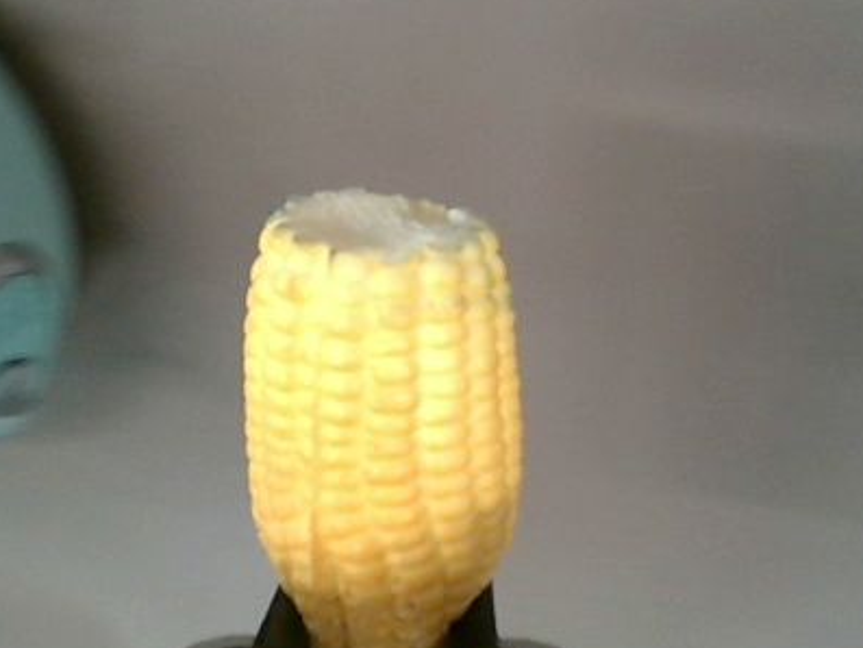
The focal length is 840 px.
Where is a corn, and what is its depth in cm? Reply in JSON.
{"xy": [383, 383], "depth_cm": 12.3}
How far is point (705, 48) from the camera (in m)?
0.302
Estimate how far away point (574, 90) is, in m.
0.319
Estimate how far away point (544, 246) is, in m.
0.353
